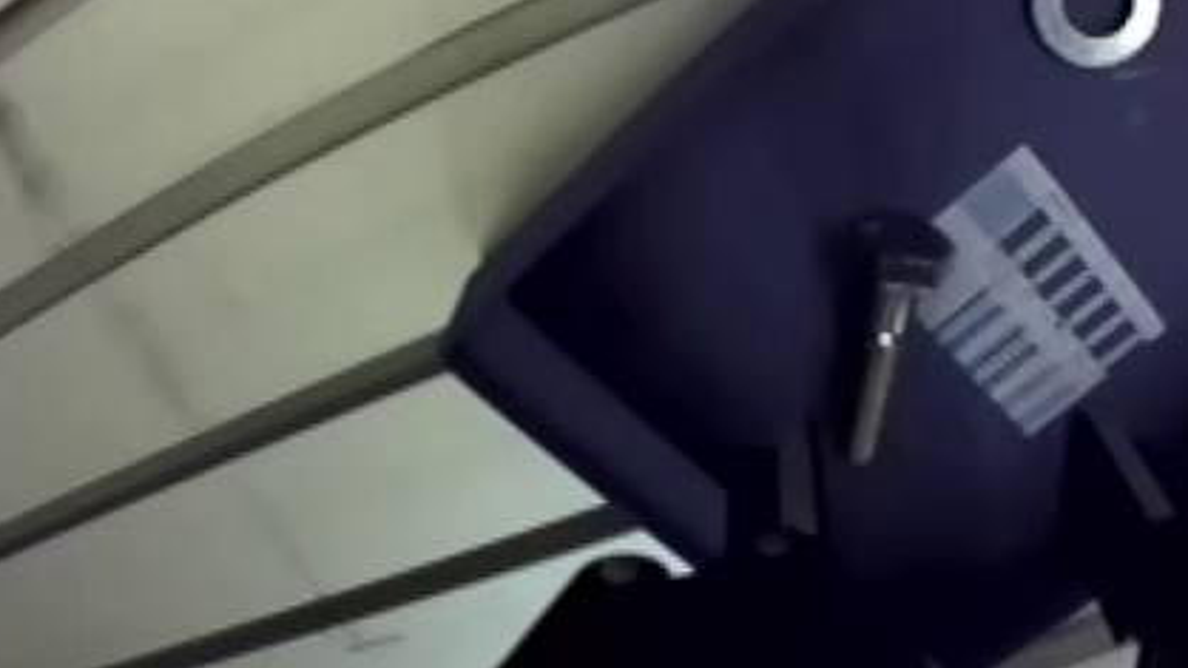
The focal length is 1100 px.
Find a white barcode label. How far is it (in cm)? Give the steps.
Location: (1038, 314)
Edges: (951, 352), (1095, 237)
Span in pixels = sqrt((1095 - 951)**2 + (352 - 237)**2) = 184 px
True span ~ 3.5 cm
Depth = focal length * true span / span in pixels = 1100 * 3.5 / 184 = 20.9 cm
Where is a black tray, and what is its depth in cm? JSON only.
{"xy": [660, 314], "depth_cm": 19.9}
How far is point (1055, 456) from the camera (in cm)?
21.7
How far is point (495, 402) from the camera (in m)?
0.177
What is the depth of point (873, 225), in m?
0.192
